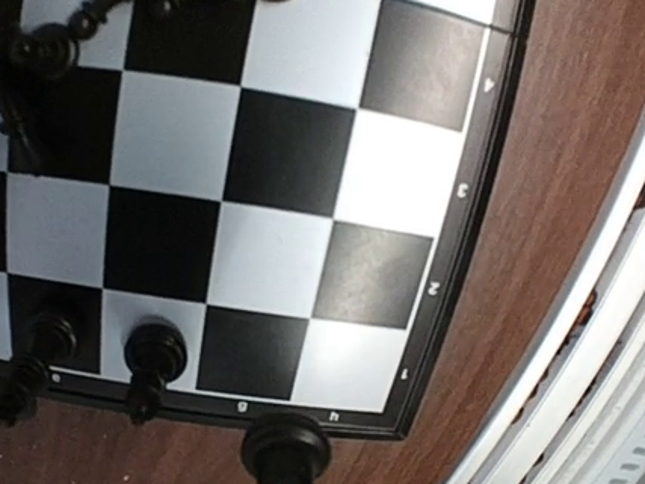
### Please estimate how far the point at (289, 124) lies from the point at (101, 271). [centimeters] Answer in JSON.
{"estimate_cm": 6.8}

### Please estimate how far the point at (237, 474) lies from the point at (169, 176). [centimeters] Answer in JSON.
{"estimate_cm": 12.7}

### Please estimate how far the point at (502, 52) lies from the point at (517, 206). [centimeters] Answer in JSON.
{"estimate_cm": 5.6}

